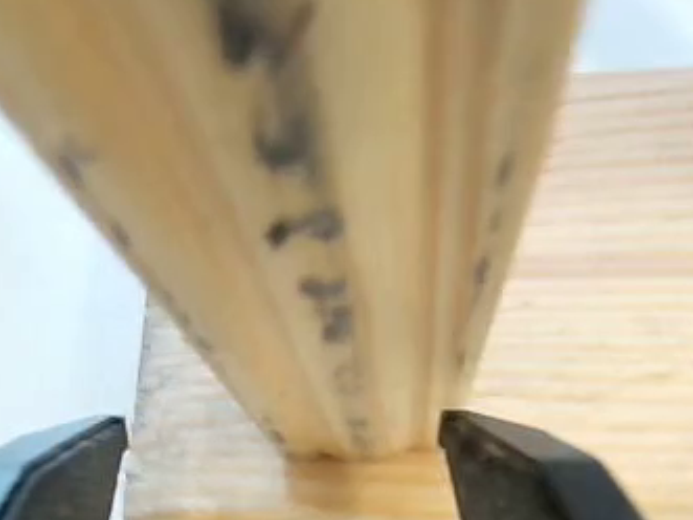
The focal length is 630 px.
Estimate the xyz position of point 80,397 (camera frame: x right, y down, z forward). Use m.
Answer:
(-0.065, 0.033, 0.150)

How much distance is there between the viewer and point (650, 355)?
0.136 meters

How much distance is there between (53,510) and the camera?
70 millimetres

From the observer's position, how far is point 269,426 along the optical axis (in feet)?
0.354

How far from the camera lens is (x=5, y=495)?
0.063 metres

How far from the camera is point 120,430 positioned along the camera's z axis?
0.093 meters

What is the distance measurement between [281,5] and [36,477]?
0.056 metres

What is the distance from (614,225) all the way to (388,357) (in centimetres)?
10.3

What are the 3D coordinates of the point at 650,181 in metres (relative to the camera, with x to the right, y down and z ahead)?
(0.077, -0.019, 0.175)

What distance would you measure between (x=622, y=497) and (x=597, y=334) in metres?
0.079

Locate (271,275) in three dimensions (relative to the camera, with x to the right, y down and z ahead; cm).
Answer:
(-0.7, 0.2, 6.3)

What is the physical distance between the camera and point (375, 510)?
113 millimetres

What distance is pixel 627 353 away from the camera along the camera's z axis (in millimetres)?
137

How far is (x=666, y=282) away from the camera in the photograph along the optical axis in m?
0.151

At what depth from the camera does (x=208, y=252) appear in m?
0.061
